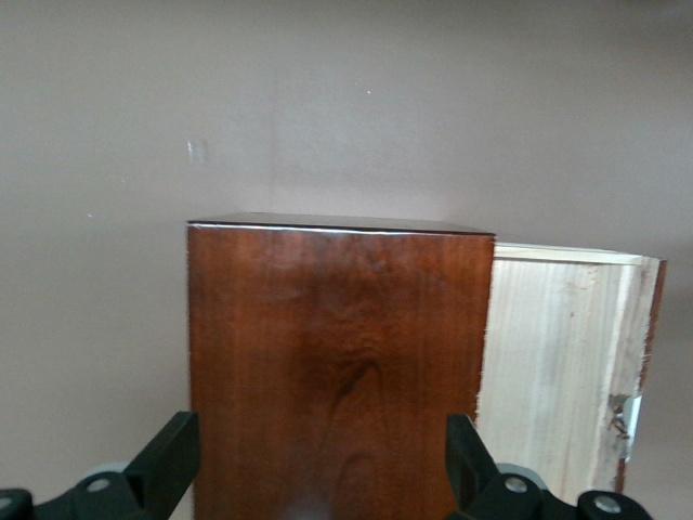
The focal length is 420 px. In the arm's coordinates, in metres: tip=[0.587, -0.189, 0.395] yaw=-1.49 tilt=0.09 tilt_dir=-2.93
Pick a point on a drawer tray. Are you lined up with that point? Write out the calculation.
Drawer tray: at (559, 367)
Going straight down, the gripper lands at: (334, 298)
Gap right in the image ≈ 0.248 m
Gap up in the image ≈ -0.113 m
Image right, in the arm's axes = (cos(yaw), sin(yaw)) = (cos(-1.49), sin(-1.49)) = (0.081, -0.997)
Image up, in the arm's axes = (-sin(yaw), cos(yaw)) = (0.997, 0.081)
Move = gap right × image right + gap up × image up = 0.248 × (0.081, -0.997) + (-0.113) × (0.997, 0.081) = (-0.093, -0.256) m
New position = tip + move = (0.587, -0.189) + (-0.093, -0.256) = (0.494, -0.445) m
Distance to move = √((-0.093)² + (-0.256)²) = 0.272 m
Lined up (within 0.02 m)? 0.272 ≥ 0.02, so no
